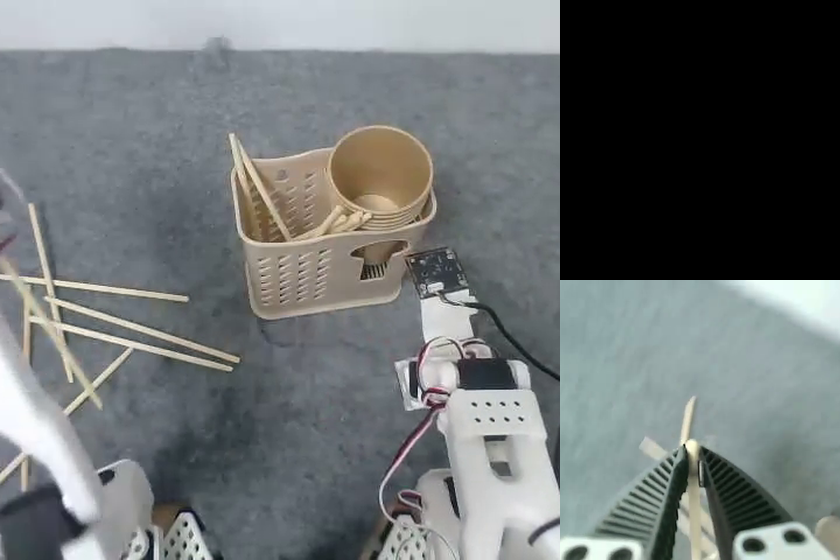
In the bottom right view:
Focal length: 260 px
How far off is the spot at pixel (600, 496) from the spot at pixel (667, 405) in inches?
4.8in

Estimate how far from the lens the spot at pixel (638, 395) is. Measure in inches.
12.1in

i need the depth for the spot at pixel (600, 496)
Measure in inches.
11.5in

